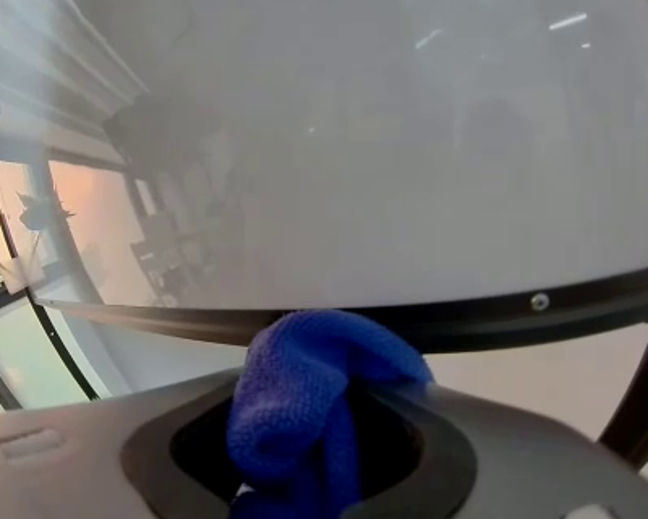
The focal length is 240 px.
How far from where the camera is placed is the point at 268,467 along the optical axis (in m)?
0.068

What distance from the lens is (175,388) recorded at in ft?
0.239

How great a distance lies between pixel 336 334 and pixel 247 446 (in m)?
0.049

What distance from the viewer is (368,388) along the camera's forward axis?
8.4cm

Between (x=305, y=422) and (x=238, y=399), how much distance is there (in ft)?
0.078

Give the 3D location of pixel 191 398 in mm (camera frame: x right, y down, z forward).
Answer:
(-43, 47, 69)

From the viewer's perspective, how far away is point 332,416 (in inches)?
3.20

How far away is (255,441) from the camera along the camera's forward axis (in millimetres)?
68

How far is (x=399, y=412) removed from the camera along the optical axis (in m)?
0.068

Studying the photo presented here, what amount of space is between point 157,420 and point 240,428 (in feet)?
0.087

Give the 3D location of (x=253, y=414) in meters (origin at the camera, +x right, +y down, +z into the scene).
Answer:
(-0.022, 0.050, 0.071)

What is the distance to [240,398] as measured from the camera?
75mm

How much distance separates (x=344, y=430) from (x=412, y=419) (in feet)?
0.096

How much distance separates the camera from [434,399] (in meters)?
0.074
